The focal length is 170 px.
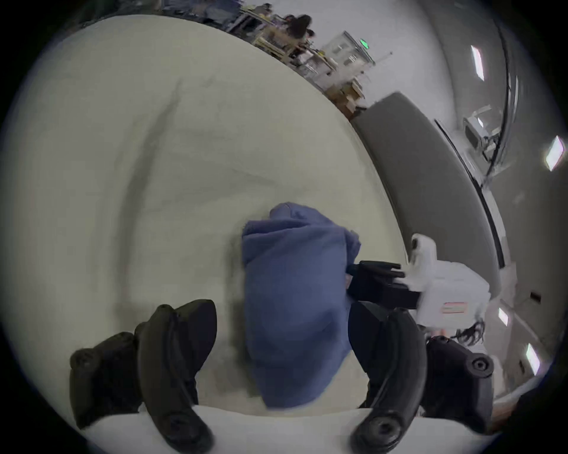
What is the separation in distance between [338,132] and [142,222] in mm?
778

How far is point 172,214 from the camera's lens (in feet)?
0.435

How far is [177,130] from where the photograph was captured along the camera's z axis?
162 mm

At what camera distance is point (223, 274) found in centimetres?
14.7

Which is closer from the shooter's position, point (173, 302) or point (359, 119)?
point (173, 302)

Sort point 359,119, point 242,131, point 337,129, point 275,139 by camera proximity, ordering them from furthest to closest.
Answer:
point 359,119 → point 337,129 → point 275,139 → point 242,131

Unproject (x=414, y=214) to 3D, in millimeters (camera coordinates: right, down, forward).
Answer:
(691, -71, 718)

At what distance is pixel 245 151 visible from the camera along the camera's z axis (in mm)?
228

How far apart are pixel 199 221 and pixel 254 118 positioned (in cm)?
24.3

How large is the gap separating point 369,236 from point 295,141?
1.034 feet

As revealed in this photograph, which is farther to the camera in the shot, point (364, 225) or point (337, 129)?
point (337, 129)

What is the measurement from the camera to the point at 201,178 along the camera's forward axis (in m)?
0.167

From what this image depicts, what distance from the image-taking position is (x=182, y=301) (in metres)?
0.115

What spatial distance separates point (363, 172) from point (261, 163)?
55.6cm

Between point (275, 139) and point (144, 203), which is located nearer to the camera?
point (144, 203)

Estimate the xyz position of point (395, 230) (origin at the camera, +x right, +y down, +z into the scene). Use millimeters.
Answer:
(525, 14, 689)

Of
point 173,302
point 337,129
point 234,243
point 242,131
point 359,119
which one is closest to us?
point 173,302

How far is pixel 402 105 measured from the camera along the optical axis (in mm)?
772

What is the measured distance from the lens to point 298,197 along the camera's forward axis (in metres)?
0.269

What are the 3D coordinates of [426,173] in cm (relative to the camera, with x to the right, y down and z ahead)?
(77.5, -30.0, 67.4)

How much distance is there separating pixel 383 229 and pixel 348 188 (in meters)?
0.242

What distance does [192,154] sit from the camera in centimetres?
16.8

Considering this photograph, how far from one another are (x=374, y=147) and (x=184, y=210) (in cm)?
119.4
